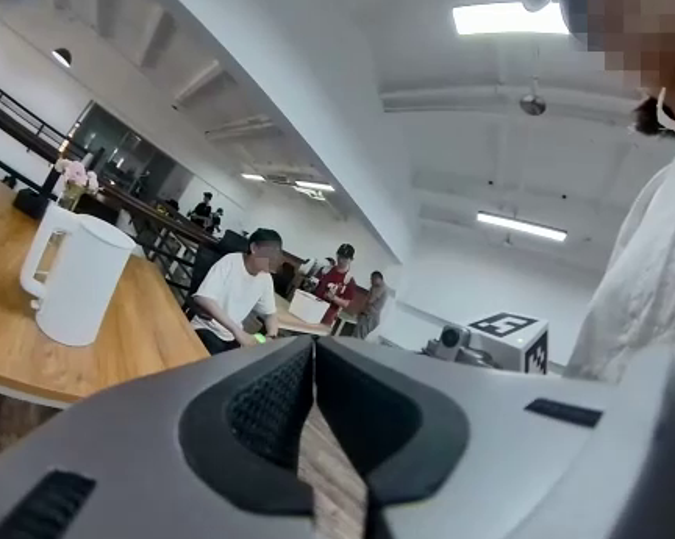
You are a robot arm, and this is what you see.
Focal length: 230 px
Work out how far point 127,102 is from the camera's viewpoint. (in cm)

I'd estimate 323.4 centimetres.

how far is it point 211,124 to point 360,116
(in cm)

Around 481.5 centimetres, point to point.

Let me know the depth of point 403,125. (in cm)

282.6 centimetres.

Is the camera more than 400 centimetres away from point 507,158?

no

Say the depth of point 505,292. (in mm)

About 3828 millimetres.

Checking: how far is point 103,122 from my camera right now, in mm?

Depth: 3152 millimetres.

